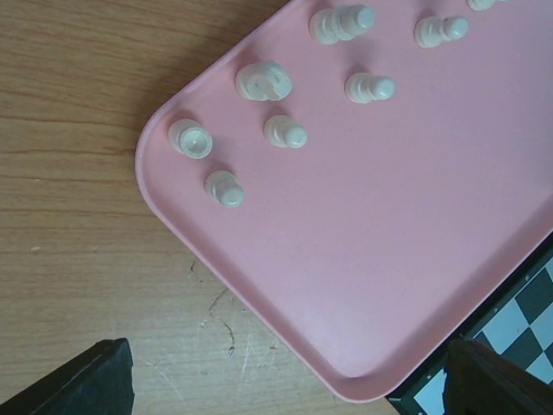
What's the range from the camera to the pink tray near (379, 253)? -> The distance from the camera to the pink tray near (379, 253) is 26.0 centimetres.
How far back from the lens is point (99, 330)? -> In camera coordinates, point (99, 330) has a depth of 21.5 centimetres.
Could you estimate how far point (194, 237) is from the camera? -> In this image, the depth of point (194, 237) is roughly 21.7 centimetres.
how far away is point (475, 7) from the camera in this shot -> Measured from the camera, point (475, 7) is 24.0 centimetres away.
